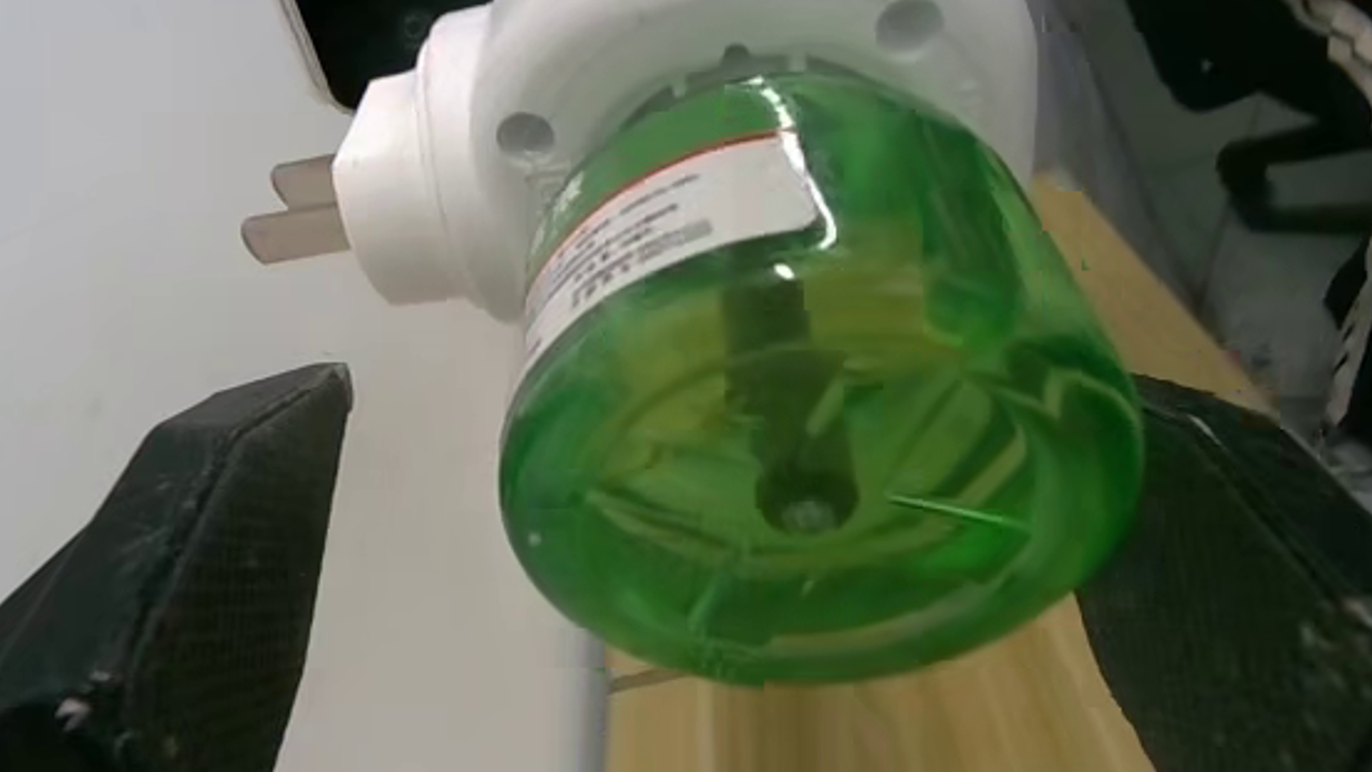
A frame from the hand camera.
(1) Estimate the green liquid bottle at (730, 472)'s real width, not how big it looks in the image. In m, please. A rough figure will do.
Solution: approximately 0.04 m
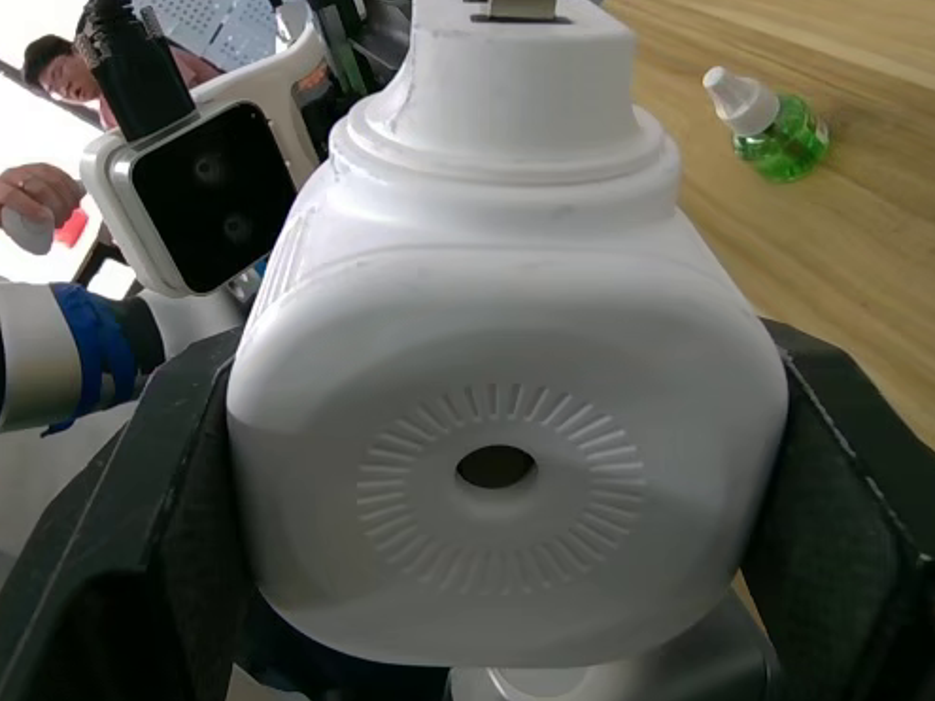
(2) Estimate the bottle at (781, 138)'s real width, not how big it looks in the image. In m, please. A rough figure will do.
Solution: approximately 0.04 m
